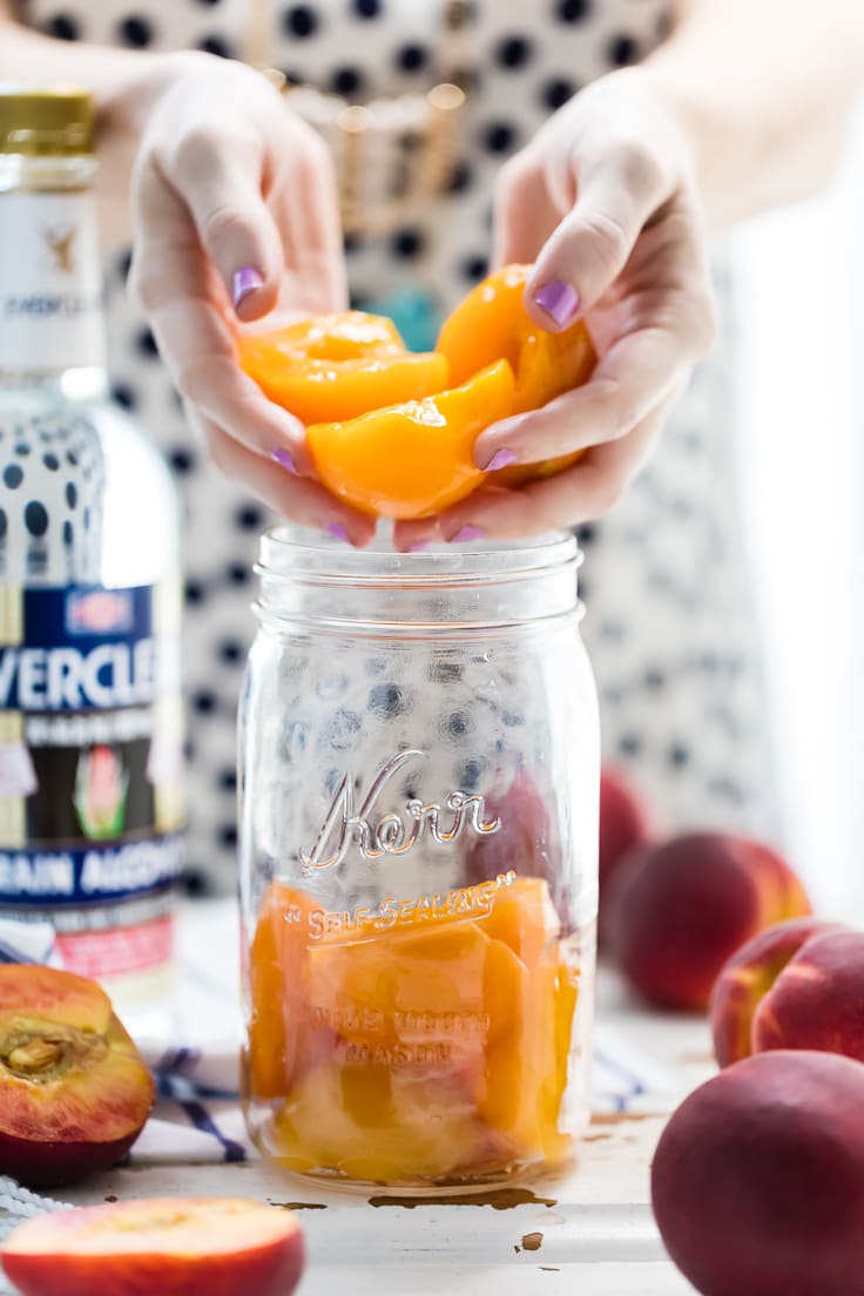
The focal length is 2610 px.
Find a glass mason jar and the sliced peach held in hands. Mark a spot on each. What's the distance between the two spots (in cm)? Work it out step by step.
Glass mason jar: at (416, 859), depth: about 69.3 cm
Sliced peach held in hands: at (522, 351), depth: about 70.8 cm
Offset in the image plane: about 14.0 cm
Depth offset = 70.8 - 69.3 = 1.5 cm
Straight-line distance = sqrt(offset in the image plane^2 + depth offset^2) = sqrt(14.0^2 + 1.5^2) = 14.1 cm
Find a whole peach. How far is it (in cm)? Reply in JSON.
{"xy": [695, 910], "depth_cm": 85.0}
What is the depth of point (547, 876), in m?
0.71
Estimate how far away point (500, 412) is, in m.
0.69
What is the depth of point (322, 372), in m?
0.71
